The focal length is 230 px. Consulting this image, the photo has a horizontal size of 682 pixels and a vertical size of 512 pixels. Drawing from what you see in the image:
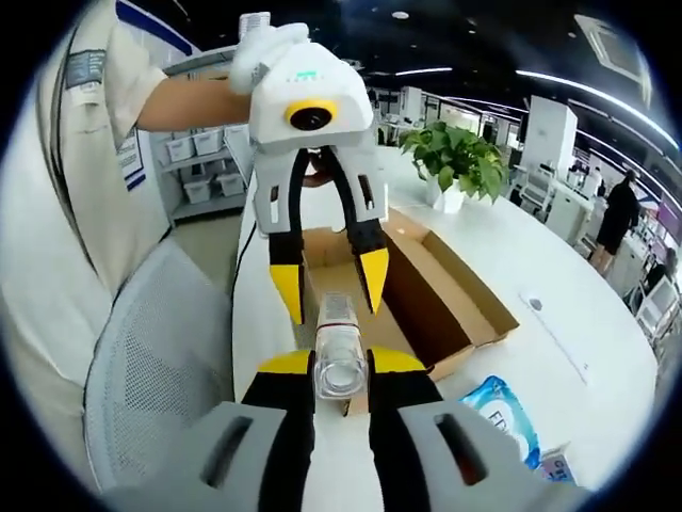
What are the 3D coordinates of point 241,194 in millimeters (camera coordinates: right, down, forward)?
(-1166, -666, 2368)

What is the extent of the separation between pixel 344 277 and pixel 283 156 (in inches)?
12.06

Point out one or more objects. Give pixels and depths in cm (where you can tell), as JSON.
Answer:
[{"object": "potted plant", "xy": [460, 160], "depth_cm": 55.1}, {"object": "white table", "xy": [554, 288]}, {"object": "bottle", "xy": [340, 357], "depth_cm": 10.7}, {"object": "open cardboard shoe box", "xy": [448, 288], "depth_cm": 38.8}]

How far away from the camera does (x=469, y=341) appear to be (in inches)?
8.41

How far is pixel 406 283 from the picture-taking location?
1.104 ft

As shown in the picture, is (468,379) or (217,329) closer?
(468,379)

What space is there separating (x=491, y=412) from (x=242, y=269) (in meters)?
0.494

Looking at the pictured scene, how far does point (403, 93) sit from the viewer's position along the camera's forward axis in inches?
193.79

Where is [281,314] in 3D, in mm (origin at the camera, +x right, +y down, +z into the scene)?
(-98, 102, 350)

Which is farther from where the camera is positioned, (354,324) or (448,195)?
(448,195)

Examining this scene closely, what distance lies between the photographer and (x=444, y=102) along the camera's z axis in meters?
4.605

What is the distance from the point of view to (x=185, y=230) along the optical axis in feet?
6.748

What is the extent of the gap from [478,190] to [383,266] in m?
0.635

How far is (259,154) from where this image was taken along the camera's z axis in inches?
5.56

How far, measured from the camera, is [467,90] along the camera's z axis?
4030 mm

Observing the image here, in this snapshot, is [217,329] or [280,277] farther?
[217,329]

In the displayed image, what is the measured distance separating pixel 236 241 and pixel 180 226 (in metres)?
0.968

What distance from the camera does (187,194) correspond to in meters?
2.315
